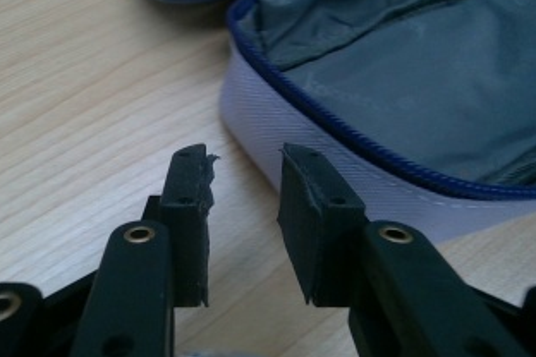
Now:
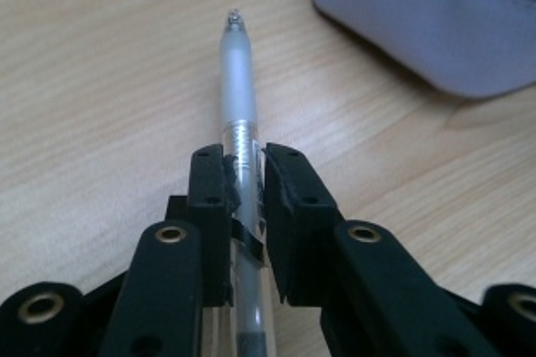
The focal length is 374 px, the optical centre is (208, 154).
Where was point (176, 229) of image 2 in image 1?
on the gripper
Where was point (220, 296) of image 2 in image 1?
on the gripper
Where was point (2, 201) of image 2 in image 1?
out of view
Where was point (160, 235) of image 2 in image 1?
on the gripper
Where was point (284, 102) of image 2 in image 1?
hidden
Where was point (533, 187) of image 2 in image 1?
hidden
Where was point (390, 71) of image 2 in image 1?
hidden
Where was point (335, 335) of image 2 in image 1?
on the gripper
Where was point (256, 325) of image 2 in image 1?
out of view
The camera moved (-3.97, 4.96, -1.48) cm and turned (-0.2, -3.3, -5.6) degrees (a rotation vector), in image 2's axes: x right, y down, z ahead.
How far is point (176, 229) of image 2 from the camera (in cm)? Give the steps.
Match in image 1: it moves with the camera, so can't triangulate
Depth by eye ≈ 7.3 cm
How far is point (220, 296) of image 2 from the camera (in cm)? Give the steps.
Match in image 1: it moves with the camera, so can't triangulate
Depth by eye ≈ 8.0 cm
